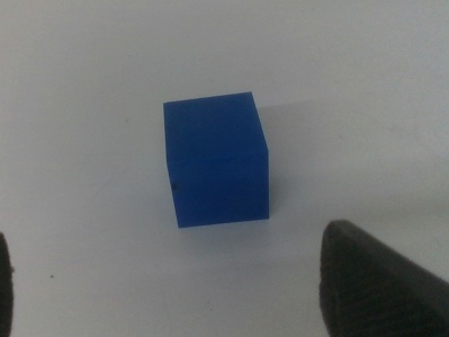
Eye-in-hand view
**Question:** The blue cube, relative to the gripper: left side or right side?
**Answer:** right

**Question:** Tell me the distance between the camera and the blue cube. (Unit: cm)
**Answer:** 23.2 centimetres

